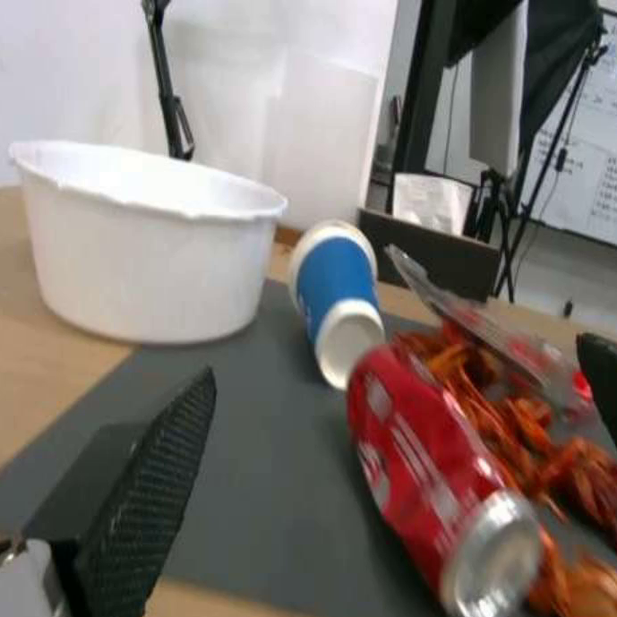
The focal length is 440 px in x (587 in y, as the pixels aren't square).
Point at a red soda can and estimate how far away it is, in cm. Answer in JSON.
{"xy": [469, 531], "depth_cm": 18.8}
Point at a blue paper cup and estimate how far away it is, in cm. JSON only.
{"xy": [331, 265], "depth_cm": 38.7}
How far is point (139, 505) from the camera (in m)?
0.081
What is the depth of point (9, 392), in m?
0.266
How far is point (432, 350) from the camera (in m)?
0.429
